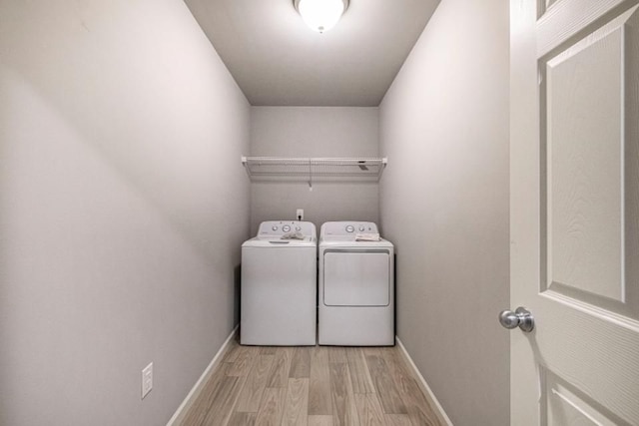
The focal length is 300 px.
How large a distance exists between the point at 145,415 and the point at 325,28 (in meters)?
2.13

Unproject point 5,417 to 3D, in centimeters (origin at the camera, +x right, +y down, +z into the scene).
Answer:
(-75, 49, 71)

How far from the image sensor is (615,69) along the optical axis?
1.71 feet

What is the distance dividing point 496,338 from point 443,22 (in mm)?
1577

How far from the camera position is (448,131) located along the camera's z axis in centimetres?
157

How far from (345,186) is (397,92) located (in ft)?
3.75

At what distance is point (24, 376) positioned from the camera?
759 millimetres

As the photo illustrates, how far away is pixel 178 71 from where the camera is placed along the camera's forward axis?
5.25ft

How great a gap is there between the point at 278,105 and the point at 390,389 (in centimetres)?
284

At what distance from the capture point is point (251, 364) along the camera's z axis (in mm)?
2236

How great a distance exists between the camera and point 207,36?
6.55 ft

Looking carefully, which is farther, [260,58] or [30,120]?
[260,58]

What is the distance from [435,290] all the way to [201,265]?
1.44 metres

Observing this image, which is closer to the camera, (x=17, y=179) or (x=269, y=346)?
(x=17, y=179)

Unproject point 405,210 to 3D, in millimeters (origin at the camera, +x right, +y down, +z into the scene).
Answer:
(669, -23, 2324)

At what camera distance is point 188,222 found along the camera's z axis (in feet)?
5.64

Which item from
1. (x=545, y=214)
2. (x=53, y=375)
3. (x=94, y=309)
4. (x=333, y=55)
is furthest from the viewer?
(x=333, y=55)

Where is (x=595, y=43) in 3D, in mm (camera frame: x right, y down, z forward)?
(517, -318, 562)

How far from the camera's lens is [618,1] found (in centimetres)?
51

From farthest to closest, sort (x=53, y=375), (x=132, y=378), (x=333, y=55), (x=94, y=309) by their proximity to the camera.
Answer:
(x=333, y=55) > (x=132, y=378) > (x=94, y=309) > (x=53, y=375)

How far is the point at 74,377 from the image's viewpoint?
0.92 metres

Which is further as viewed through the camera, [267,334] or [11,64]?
[267,334]

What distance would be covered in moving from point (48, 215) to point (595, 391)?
1.33 meters
